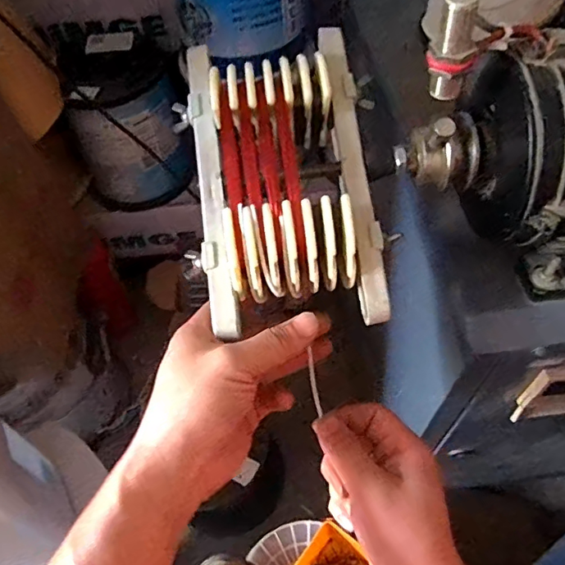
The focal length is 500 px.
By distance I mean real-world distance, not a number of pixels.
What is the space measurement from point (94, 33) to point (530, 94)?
0.758 m

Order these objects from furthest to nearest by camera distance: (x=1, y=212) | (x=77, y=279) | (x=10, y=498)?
(x=77, y=279)
(x=1, y=212)
(x=10, y=498)

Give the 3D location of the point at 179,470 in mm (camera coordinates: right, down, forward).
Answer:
(-51, 93, 246)

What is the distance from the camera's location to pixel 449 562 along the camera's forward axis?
288mm

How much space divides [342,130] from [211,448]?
0.718ft

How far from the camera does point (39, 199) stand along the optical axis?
0.698 m

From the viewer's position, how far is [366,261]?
31.4 cm

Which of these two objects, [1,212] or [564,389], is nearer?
[564,389]

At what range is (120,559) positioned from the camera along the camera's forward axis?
219mm

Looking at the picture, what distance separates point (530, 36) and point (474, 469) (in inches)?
24.05

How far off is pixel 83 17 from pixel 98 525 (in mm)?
837

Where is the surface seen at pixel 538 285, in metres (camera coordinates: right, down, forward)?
(0.186, 0.003, 0.363)

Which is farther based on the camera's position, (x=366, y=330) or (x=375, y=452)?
(x=366, y=330)

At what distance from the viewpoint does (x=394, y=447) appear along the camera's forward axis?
12.57 inches

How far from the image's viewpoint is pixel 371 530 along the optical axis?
0.292m

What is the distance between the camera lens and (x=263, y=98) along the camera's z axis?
0.319m

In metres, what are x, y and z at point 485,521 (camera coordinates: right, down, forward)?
(0.350, 0.413, 0.850)

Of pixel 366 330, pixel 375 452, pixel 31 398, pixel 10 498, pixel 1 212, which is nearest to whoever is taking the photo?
pixel 375 452

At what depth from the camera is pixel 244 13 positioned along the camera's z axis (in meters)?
0.646

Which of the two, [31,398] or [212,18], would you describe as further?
[31,398]

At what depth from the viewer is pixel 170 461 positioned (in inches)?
9.64

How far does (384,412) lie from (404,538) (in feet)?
0.273
